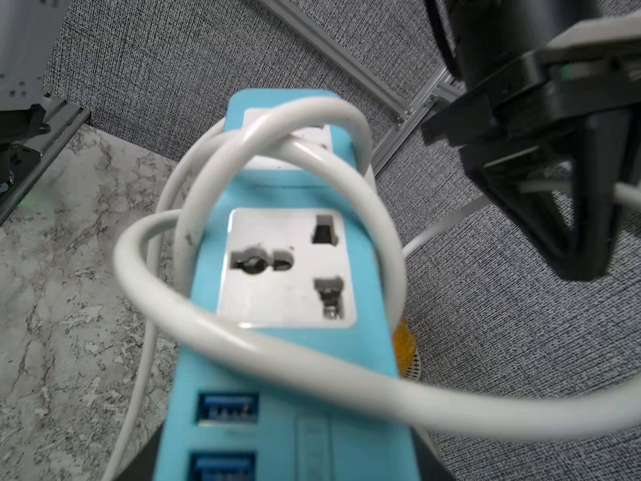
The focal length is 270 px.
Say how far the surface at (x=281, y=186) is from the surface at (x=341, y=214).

20 mm

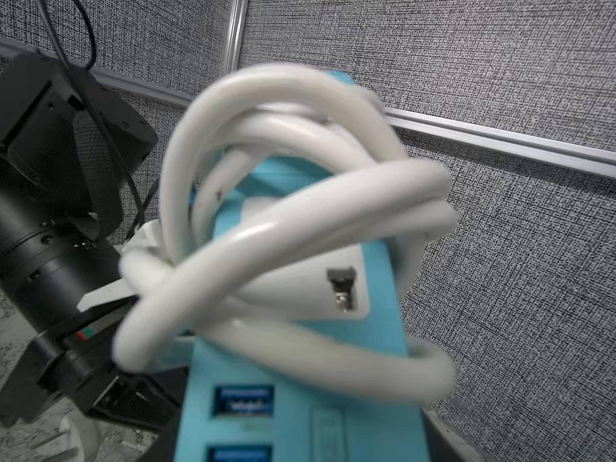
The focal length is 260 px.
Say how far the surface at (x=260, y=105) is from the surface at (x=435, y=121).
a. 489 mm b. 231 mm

a. 489 mm

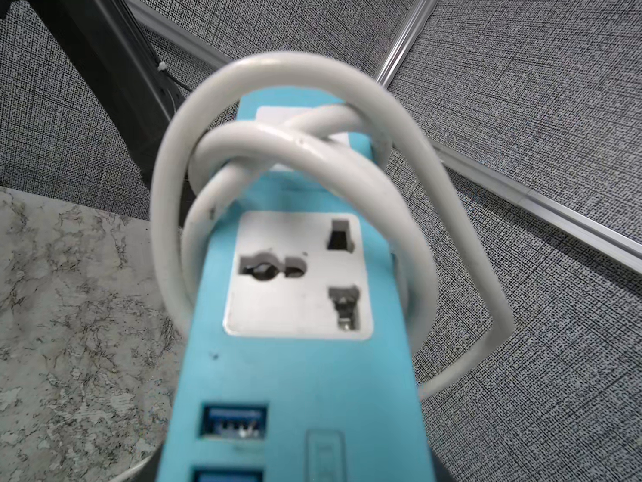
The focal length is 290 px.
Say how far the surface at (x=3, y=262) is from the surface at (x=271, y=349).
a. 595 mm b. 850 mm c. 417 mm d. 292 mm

a. 595 mm

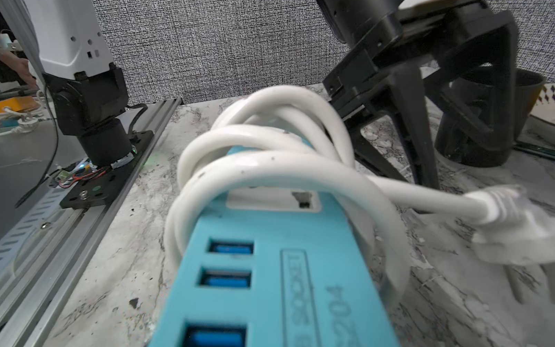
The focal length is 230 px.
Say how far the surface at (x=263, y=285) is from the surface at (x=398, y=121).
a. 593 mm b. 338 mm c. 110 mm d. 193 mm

c. 110 mm

